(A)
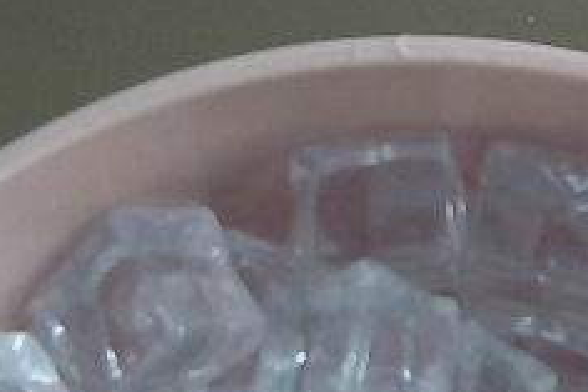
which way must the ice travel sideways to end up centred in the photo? right
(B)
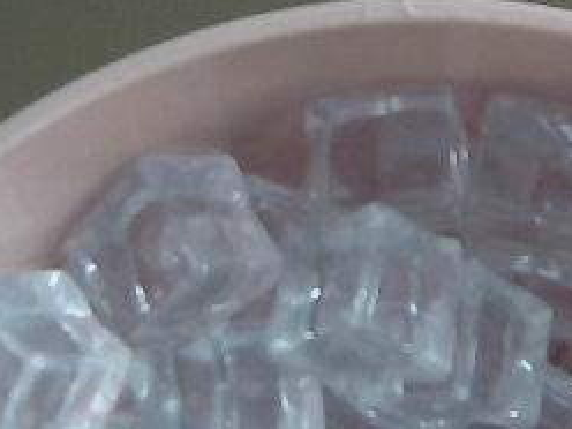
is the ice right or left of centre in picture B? left
